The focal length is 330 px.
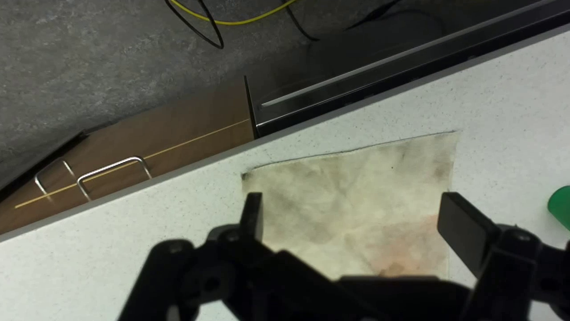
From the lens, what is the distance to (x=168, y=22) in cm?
114.1

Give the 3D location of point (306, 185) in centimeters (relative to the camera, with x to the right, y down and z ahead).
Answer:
(2.7, 3.3, 43.5)

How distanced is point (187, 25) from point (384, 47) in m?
0.788

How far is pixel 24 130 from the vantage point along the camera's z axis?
4.023 feet

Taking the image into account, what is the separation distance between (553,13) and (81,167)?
0.843 m

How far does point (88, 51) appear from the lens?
3.766ft

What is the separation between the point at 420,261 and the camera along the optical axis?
20.14 inches

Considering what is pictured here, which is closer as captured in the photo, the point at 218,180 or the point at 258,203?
the point at 258,203

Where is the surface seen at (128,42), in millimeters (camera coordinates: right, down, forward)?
(-558, -417, 1151)

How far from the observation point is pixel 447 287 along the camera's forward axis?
92 millimetres

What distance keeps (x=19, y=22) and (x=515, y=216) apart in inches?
58.37

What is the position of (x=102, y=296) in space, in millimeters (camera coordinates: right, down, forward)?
(-261, 192, 464)

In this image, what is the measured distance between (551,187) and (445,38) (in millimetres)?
282

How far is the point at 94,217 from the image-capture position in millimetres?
413

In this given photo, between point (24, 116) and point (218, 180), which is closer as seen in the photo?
point (218, 180)

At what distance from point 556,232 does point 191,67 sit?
1.134m

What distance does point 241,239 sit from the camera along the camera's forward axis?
11.4 cm

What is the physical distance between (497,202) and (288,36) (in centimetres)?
93.0

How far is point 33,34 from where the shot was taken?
1.112 metres

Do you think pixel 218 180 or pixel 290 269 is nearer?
pixel 290 269

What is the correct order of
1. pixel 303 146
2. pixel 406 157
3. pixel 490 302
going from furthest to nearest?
pixel 406 157 → pixel 303 146 → pixel 490 302

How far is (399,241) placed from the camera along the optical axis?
49.1 cm

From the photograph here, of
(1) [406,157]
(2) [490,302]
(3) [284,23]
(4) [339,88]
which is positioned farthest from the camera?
(3) [284,23]
